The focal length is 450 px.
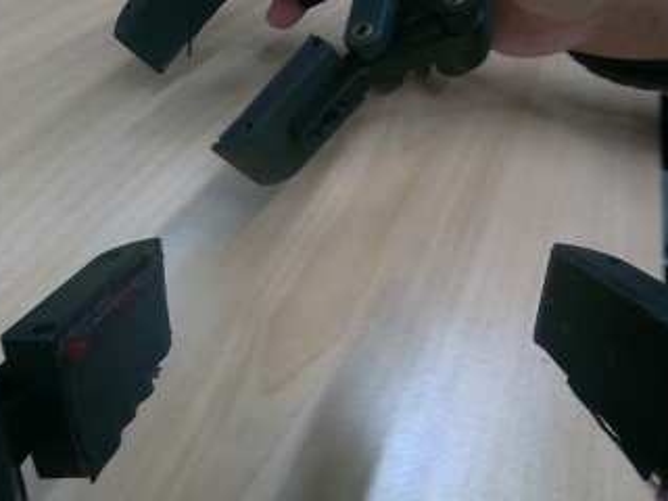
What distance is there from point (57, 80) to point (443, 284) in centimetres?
17.6

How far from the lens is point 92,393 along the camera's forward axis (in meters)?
0.07

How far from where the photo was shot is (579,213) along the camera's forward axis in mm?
217

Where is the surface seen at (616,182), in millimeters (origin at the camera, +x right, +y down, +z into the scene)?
(145, -35, 238)

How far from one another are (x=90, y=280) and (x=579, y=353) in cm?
9.0

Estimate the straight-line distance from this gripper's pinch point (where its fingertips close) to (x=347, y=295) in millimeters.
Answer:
46

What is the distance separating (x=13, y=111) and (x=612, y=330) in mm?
202

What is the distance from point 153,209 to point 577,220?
0.18 meters

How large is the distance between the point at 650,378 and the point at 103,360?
0.275ft

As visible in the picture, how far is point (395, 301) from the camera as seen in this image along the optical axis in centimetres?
16.3

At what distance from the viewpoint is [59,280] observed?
13.5 centimetres

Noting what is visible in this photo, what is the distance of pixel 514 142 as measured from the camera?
0.24 metres

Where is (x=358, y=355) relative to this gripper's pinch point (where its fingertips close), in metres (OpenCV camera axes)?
(0.004, 0.027, 0.033)

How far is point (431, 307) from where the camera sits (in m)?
0.17

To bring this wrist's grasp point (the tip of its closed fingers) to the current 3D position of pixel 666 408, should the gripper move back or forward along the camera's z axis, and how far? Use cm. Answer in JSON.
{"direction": "back", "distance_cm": 4.6}

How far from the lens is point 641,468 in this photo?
2.87 inches

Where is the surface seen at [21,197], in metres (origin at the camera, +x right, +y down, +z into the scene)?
(-0.106, -0.018, 0.147)

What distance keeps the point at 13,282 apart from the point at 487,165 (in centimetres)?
19.7

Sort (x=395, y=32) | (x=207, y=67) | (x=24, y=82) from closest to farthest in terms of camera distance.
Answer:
(x=395, y=32), (x=24, y=82), (x=207, y=67)

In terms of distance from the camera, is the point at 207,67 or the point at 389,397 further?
the point at 207,67

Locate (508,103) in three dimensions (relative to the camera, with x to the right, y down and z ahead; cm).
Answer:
(9.6, -8.1, 25.5)

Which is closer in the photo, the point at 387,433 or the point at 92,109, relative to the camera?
the point at 387,433

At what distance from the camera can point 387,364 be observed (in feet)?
0.49

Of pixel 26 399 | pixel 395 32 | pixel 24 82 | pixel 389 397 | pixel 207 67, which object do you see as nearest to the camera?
pixel 26 399

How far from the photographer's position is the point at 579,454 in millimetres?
148

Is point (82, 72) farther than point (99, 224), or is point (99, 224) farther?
point (82, 72)

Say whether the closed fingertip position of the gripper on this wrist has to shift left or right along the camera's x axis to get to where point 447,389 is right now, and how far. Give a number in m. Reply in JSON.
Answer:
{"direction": "right", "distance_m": 0.033}
